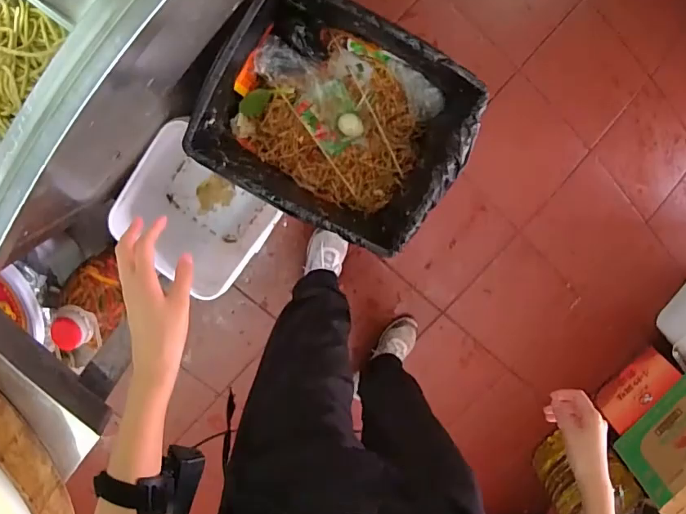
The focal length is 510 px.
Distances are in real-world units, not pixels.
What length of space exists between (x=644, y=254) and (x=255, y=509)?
142.0 cm

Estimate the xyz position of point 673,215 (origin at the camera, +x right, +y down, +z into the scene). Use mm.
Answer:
(1050, -129, 1348)

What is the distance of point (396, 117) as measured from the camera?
91.5 cm

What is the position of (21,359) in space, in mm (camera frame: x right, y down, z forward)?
(-383, 124, 505)

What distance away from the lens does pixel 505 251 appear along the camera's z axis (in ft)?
4.43

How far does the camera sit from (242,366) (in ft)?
4.46

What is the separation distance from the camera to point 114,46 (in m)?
0.38

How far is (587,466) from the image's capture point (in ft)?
1.49

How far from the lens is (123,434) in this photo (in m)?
0.37

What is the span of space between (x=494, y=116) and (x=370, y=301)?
0.60m

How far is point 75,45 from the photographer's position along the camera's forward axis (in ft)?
1.29

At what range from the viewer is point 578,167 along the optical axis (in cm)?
127.9

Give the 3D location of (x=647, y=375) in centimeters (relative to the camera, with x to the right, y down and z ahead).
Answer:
(99.1, 38.8, 139.3)

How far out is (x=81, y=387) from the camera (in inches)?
21.62
